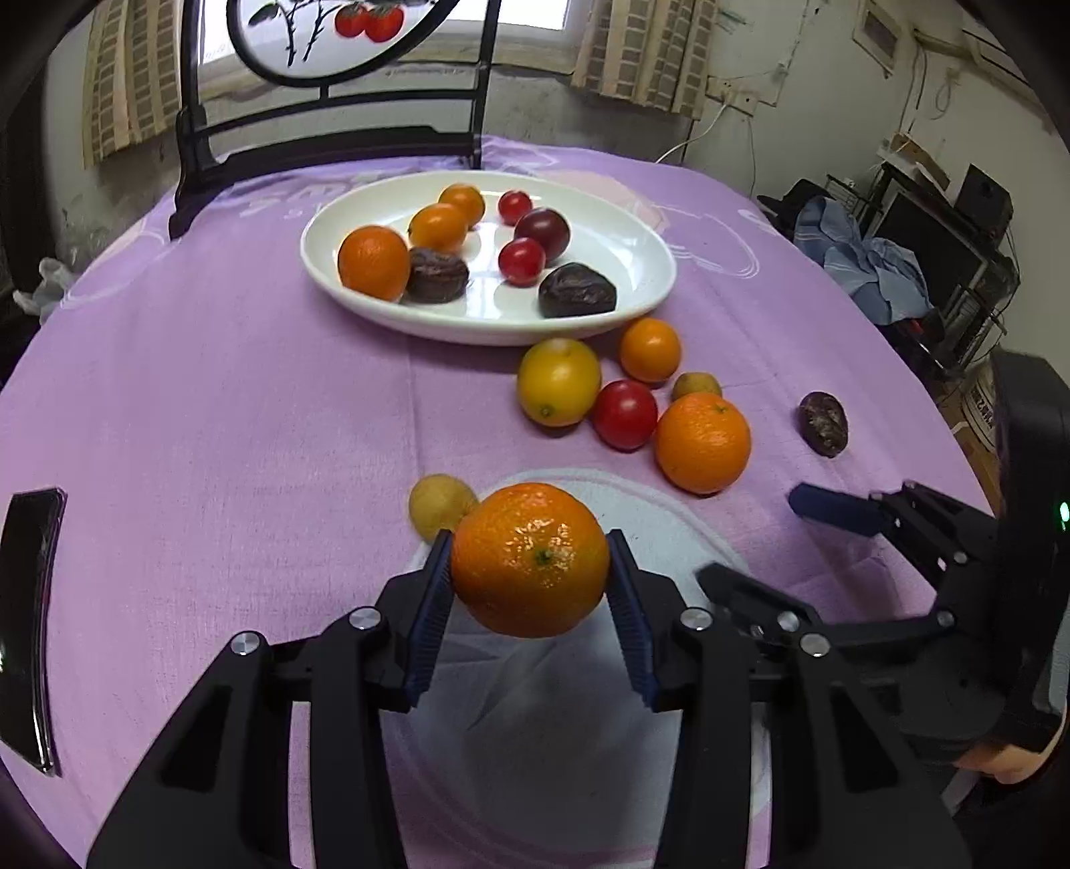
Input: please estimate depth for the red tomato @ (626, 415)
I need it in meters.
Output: approx. 0.178 m
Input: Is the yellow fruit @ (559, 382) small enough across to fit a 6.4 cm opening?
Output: yes
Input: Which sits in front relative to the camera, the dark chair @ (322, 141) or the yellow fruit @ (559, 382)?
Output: the yellow fruit
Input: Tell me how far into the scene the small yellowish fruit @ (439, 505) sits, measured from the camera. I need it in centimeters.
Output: approx. 13.6 cm
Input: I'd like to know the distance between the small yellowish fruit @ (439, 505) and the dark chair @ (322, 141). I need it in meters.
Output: approx. 0.452 m
